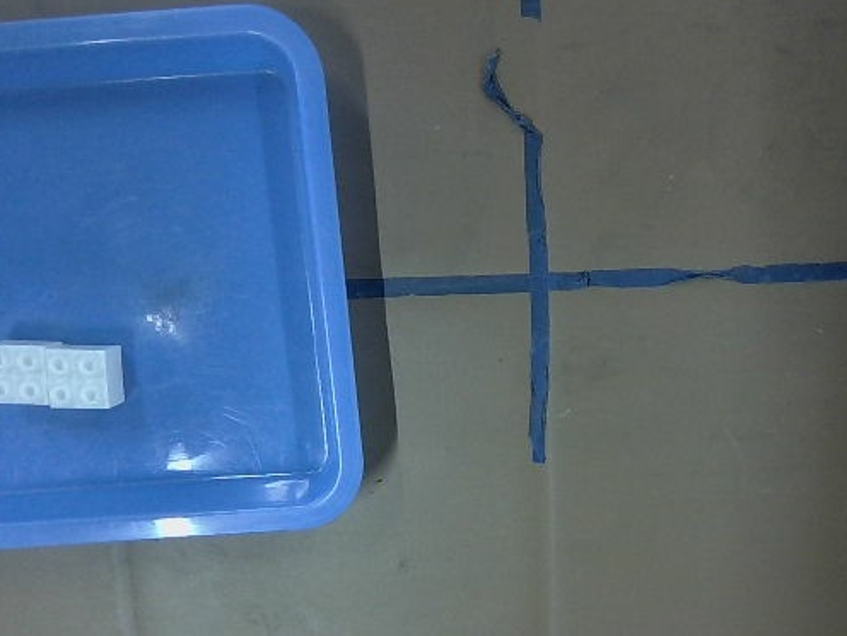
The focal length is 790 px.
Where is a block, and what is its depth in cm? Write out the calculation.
Location: (84, 373)
Edge pixels: (84, 346), (84, 407)
Size in pixels = 407 - 346 = 61 px
True size ≈ 3.3 cm
Depth = focal length * true size / size in pixels = 790 * 3.3 / 61 = 42.7 cm
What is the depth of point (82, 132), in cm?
41.3
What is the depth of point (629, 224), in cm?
42.4
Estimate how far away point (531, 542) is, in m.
0.457
